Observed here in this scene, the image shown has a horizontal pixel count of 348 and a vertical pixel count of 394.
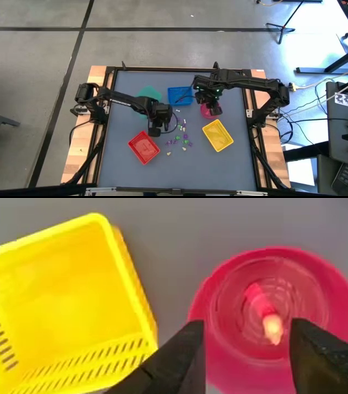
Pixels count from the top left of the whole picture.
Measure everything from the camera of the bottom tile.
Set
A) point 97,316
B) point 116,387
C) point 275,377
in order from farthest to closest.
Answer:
point 97,316, point 275,377, point 116,387

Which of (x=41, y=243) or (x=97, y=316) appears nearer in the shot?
(x=41, y=243)

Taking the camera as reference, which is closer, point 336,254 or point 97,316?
point 336,254

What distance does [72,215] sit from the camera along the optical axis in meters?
0.288

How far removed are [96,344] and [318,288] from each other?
18.6 cm

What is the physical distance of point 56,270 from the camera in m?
0.301

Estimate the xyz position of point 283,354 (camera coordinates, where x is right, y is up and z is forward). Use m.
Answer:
(0.088, -0.047, 0.288)

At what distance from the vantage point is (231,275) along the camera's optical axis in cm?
27.8

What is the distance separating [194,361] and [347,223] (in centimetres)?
22.5

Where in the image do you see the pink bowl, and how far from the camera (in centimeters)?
[277, 323], 27.0 centimeters

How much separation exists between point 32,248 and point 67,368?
0.099m

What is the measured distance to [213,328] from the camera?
29.0cm

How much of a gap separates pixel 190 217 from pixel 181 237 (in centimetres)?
1.7

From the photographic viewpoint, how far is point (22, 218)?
0.972ft

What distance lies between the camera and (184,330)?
0.097 metres

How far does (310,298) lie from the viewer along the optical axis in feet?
0.893

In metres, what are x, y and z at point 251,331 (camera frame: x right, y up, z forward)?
(0.063, -0.028, 0.287)

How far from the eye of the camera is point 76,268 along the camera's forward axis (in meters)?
0.299

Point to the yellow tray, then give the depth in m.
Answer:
(33, 308), 0.314 m
